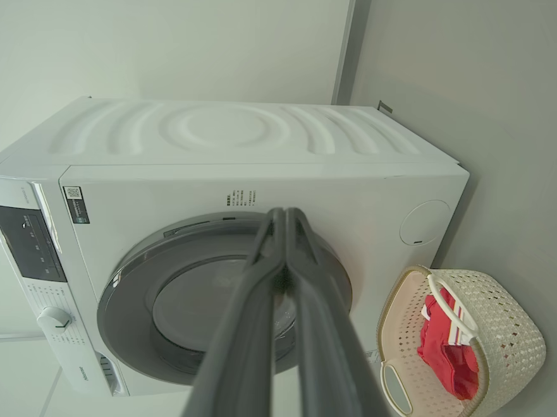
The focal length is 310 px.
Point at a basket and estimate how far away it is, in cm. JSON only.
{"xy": [506, 342], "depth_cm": 43.4}
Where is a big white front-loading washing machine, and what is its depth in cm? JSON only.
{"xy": [132, 191], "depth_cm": 45.9}
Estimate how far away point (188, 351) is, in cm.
64.5
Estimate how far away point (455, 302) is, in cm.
48.8
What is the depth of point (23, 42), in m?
0.83
